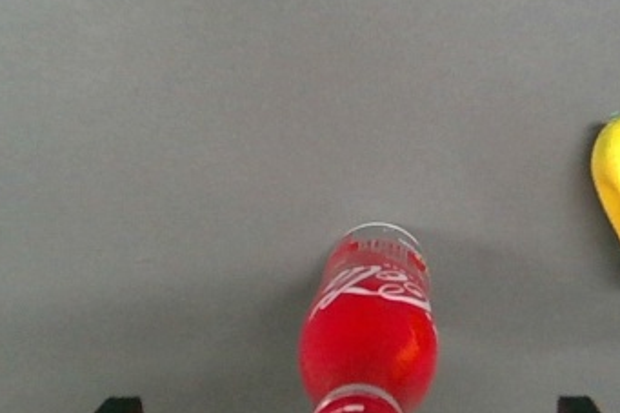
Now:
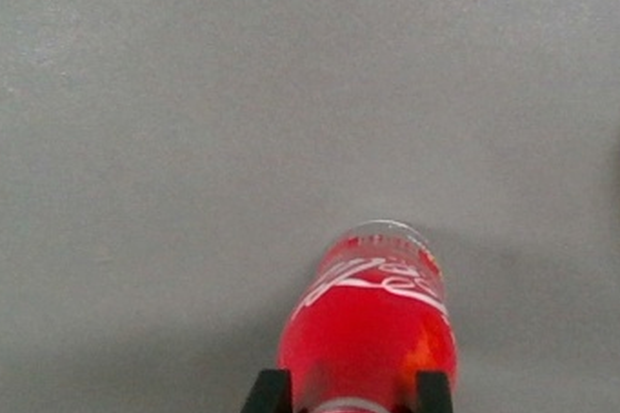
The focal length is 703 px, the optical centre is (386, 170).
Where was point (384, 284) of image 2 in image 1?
[380, 292]
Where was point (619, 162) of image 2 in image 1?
[576, 171]
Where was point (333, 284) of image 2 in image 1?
[341, 292]
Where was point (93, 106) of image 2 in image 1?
[129, 131]
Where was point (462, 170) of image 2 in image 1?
[443, 180]
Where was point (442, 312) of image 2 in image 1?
[426, 309]
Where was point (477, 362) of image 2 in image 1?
[457, 338]
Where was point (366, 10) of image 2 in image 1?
[360, 46]
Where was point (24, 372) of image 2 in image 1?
[78, 354]
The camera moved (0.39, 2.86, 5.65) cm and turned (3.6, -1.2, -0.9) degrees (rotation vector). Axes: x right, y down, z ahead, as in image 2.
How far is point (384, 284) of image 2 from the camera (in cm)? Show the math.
In image 1: (380, 292)
Lens distortion: small
Corrected for the turn = (380, 292) rotated by (-3.6, 1.2, 0.9) degrees = (392, 338)
Parallax in y = 338 - 284 = 54 px
Pixels from centre = 338 - 170 = 168 px
Depth = (focal length · move down - pixels from centre · move ahead) / parallax = (703 · 2.86 - 168 · 5.65) / 54 = (2010.58 - 949.2) / 54 = 1061.38 / 54 = 19.7 cm
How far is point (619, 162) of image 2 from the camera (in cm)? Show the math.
In image 1: (576, 171)
Lens distortion: small
Corrected for the turn = (576, 171) rotated by (-3.6, 1.2, 0.9) degrees = (592, 218)
Parallax in y = 218 - 162 = 56 px
Pixels from centre = 218 - 170 = 48 px
Depth = (focal length · move down - pixels from centre · move ahead) / parallax = (703 · 2.86 - 48 · 5.65) / 56 = (2010.58 - 271.2) / 56 = 1739.38 / 56 = 31.1 cm
